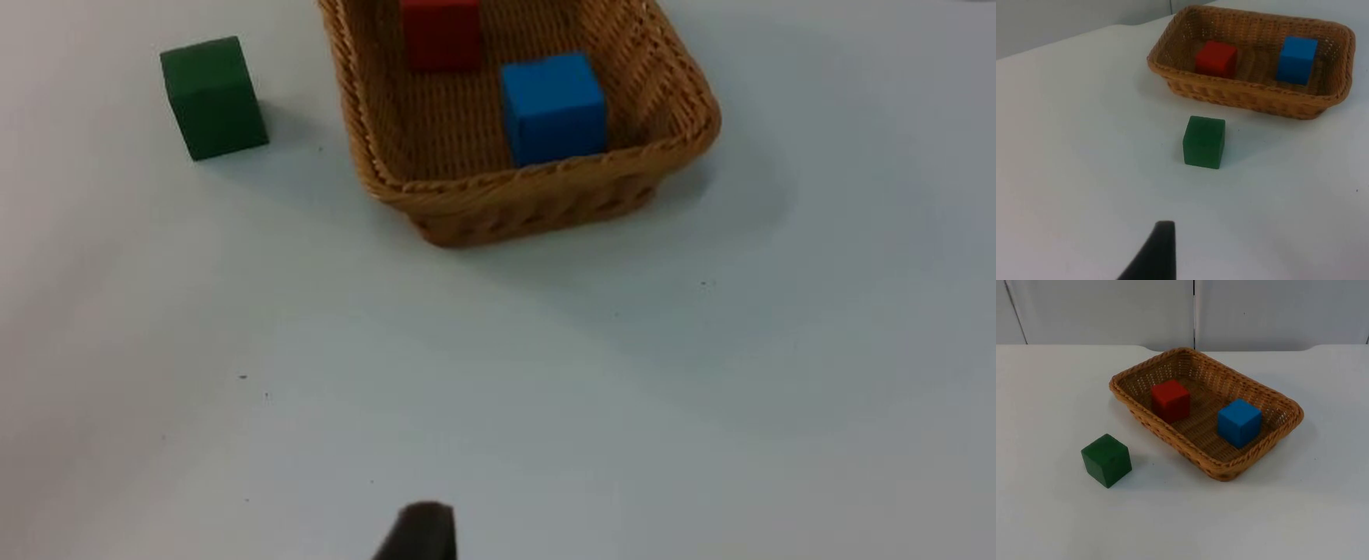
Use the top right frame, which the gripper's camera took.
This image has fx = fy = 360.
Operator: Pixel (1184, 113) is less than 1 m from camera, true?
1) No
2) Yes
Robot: 2
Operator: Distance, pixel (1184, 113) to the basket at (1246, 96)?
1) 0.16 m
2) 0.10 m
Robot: 2
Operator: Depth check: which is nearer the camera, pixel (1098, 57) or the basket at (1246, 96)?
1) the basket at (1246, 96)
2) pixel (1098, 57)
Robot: 1
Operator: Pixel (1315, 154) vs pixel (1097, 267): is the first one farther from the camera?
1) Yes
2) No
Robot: 1
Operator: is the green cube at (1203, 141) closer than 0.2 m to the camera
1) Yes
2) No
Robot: 2
